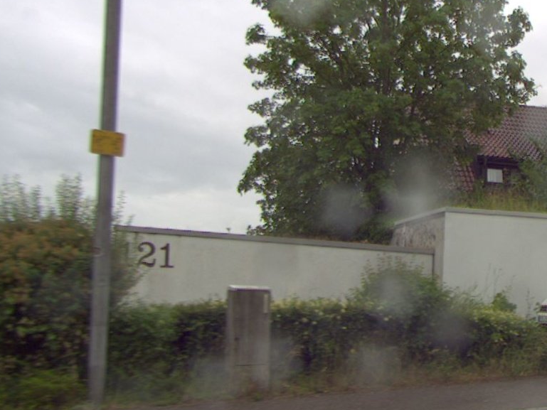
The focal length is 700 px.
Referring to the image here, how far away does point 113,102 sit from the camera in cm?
673

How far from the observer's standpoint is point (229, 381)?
6906mm

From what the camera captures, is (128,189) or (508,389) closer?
(128,189)

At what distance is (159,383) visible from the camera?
6878 mm

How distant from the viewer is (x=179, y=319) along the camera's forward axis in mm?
7405

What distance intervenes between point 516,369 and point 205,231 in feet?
21.0

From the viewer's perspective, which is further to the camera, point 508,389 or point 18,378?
point 508,389

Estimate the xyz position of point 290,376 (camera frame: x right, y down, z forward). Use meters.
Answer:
(0.18, 1.75, 7.42)

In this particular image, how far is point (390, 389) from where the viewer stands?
759 centimetres

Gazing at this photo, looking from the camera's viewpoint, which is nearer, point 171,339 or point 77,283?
point 77,283

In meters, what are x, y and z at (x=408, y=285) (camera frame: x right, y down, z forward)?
(1.57, 0.90, 8.01)

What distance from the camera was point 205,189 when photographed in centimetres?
1282

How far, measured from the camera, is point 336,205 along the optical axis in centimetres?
2099

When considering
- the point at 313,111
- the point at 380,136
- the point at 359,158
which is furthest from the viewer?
the point at 359,158

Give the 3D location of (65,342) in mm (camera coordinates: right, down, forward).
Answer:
(-1909, 1244, 6865)

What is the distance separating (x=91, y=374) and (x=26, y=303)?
0.91 metres

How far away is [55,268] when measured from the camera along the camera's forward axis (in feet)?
22.1

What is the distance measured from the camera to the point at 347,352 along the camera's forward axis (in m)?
7.55

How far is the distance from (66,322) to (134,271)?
79cm

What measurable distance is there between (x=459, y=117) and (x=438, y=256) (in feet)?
31.6

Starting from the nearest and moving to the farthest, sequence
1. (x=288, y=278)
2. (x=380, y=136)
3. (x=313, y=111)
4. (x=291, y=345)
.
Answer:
(x=291, y=345) < (x=288, y=278) < (x=313, y=111) < (x=380, y=136)

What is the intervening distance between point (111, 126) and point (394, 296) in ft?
11.5

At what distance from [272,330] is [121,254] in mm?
1710
